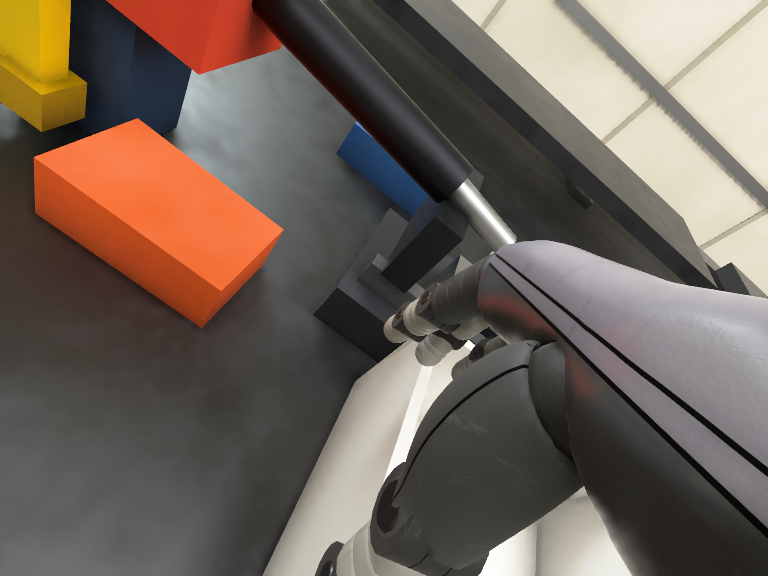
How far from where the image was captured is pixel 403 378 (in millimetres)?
247

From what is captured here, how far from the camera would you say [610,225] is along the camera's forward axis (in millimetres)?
1011

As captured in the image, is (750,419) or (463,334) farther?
(463,334)

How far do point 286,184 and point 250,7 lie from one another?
0.188 metres

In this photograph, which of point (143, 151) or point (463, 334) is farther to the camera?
point (143, 151)

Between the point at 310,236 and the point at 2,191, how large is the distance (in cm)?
22.4

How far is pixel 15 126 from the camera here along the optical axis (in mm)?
297

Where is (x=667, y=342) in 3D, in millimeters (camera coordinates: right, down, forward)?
(38, 7, 55)

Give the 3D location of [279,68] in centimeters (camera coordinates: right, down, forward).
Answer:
(-14.0, -29.4, 54.7)

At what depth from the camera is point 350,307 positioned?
33.2cm

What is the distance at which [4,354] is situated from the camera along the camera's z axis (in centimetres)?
22.2

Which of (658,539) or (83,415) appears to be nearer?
(658,539)

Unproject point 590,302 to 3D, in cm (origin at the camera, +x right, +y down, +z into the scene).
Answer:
(3.7, 0.3, 7.3)

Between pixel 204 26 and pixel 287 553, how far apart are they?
0.297 meters

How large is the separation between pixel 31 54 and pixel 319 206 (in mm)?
244

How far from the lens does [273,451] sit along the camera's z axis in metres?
0.273

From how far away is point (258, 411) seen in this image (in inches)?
11.09

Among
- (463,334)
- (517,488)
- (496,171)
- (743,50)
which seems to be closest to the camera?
(517,488)

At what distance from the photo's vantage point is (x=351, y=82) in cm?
25.8

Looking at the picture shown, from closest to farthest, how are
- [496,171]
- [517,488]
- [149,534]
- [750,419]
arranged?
1. [750,419]
2. [517,488]
3. [149,534]
4. [496,171]

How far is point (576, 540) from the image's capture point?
1.002ft

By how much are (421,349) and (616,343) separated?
0.146 m

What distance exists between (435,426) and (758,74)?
209.7 centimetres
